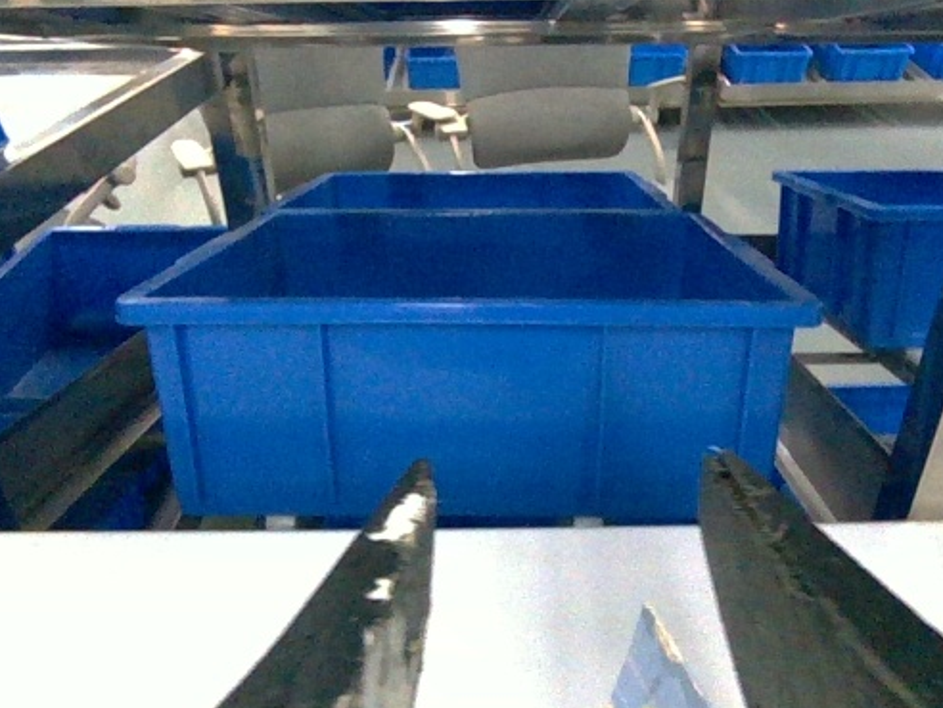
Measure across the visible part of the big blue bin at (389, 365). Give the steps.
Real size ≈ 43.0 cm
Edge pixels: (153, 364), (786, 367)
Size in the image = √((786 − 153)² + (367 − 364)²) = 633 px
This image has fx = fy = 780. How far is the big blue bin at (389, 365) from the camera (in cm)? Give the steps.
Distance = focal length × real size ÷ size in the image = 780 × 43.0 ÷ 633 = 53.0 cm
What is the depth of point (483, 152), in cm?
173.0
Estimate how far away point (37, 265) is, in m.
1.24
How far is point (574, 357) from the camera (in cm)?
51.8
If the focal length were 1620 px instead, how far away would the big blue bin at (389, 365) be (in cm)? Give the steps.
Distance = focal length × real size ÷ size in the image = 1620 × 43.0 ÷ 633 = 110.0 cm
